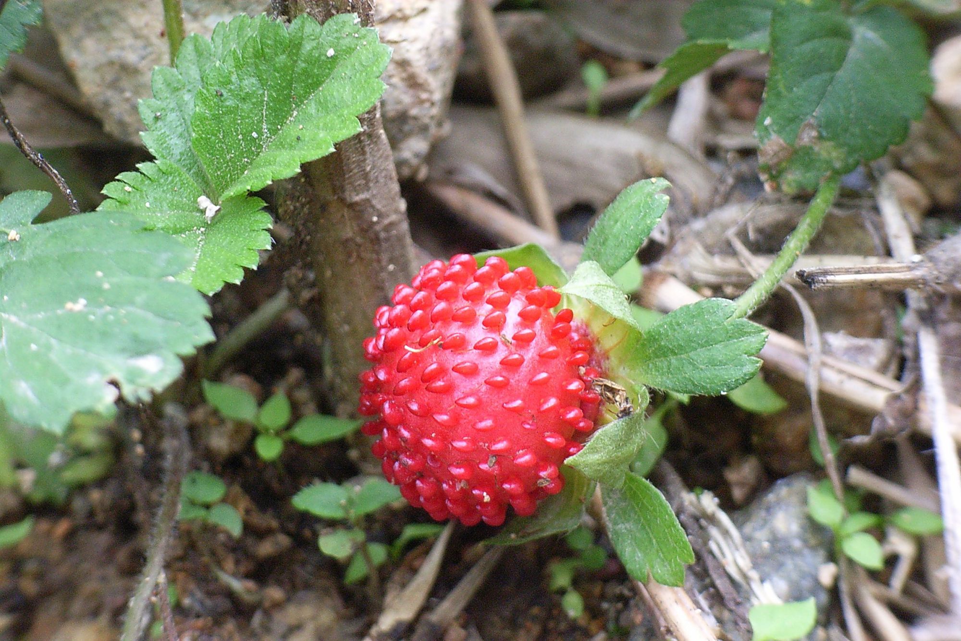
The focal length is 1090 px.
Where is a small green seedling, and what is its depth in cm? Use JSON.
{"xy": [274, 421], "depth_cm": 6.2}
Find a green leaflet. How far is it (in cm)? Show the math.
Position in the image: (244, 130)
Opposite edges: (157, 228), (348, 15)
Size in pixels = sqrt((348 - 157)^2 + (228 - 15)^2) = 286 px
Actual size: about 1.3 cm
Depth = focal length * actual size / size in pixels = 1090 * 1.3 / 286 = 5.0 cm
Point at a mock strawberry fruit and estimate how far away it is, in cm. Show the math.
Position in the image: (476, 389)
Opposite edges: (471, 256), (478, 521)
Size in pixels = sqrt((478 - 471)^2 + (521 - 256)^2) = 265 px
Actual size: about 1.2 cm
Depth = focal length * actual size / size in pixels = 1090 * 1.2 / 265 = 4.9 cm
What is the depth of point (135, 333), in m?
0.043
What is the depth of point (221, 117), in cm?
5.0
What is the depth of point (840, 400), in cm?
5.8
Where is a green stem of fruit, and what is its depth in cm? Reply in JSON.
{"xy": [788, 249], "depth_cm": 5.7}
